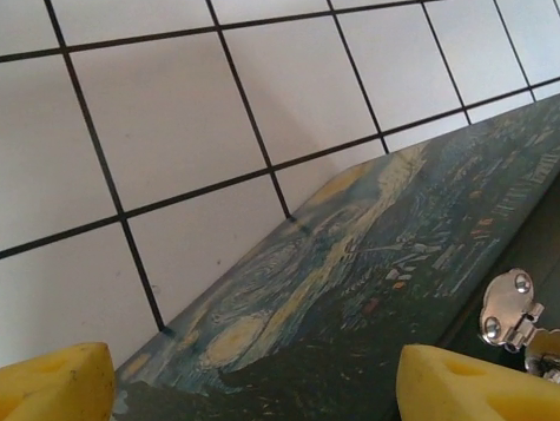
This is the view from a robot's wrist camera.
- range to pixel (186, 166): 28 cm
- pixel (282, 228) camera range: 28 cm
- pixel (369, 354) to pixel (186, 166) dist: 19 cm
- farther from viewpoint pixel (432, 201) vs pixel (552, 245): pixel (432, 201)
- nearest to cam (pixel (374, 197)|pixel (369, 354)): pixel (369, 354)
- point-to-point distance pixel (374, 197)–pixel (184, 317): 11 cm
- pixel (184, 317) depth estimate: 24 cm
